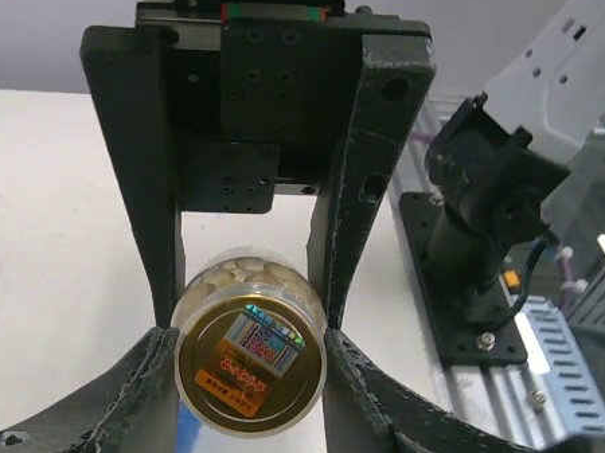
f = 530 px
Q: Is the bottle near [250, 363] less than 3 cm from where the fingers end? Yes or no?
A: Yes
